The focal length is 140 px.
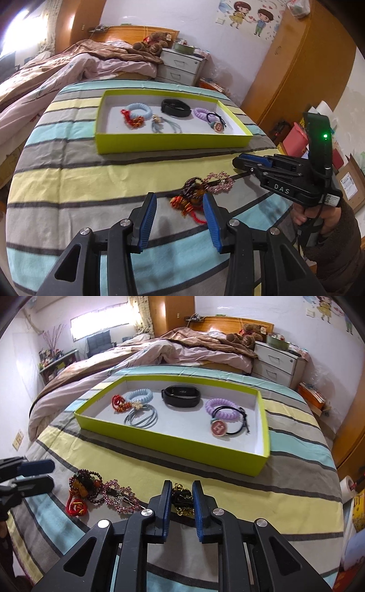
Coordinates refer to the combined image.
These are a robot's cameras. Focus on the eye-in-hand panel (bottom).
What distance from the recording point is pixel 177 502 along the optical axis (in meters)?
0.114

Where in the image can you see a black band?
(180, 396)

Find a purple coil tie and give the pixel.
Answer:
(226, 416)

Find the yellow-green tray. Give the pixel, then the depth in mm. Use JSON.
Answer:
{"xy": [172, 442], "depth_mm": 138}

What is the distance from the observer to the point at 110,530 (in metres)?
0.059

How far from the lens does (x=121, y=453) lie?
0.544 ft

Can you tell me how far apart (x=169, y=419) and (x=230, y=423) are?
8.6 centimetres

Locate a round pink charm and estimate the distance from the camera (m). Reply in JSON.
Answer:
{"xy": [218, 428], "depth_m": 0.171}

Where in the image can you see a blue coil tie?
[139,394]

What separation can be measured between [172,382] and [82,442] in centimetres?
19.3

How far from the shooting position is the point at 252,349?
93.5 centimetres

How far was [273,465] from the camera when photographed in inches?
5.65

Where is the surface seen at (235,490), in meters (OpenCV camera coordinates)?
(0.052, 0.046, 0.128)

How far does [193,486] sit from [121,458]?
97mm

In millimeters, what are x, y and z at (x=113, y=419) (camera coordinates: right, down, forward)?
(-113, -42, 213)

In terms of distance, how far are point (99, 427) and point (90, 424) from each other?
0.071ft

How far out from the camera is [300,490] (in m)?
0.116

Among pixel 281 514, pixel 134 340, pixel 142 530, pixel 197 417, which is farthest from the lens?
pixel 134 340

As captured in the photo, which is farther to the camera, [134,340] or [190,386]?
[134,340]

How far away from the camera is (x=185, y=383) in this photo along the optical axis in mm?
248

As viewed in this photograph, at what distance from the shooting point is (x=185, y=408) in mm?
220

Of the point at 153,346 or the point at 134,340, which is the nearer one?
the point at 153,346
